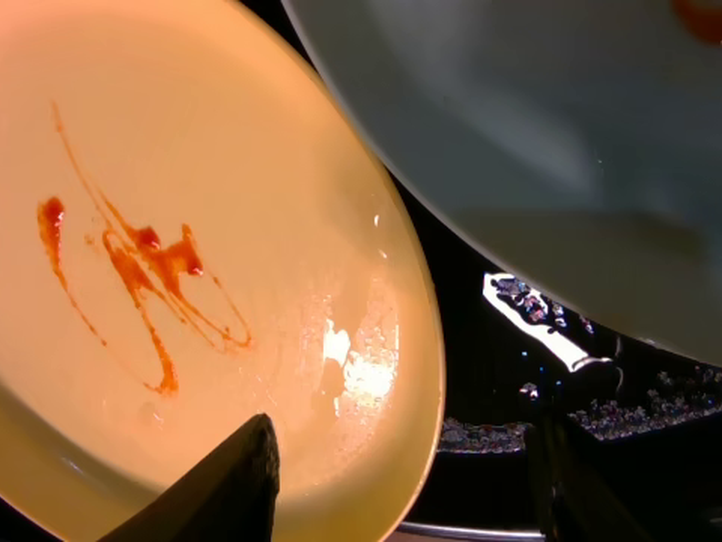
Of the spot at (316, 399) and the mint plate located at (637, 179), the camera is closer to the mint plate located at (637, 179).
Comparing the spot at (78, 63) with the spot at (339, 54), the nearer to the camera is the spot at (339, 54).
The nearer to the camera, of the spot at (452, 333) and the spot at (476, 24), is the spot at (476, 24).
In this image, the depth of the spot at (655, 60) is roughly 8.4 cm.
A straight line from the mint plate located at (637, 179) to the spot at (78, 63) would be 13.0 cm long.
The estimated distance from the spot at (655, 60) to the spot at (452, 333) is 7.6 cm.
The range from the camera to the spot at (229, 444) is 8.0 cm.
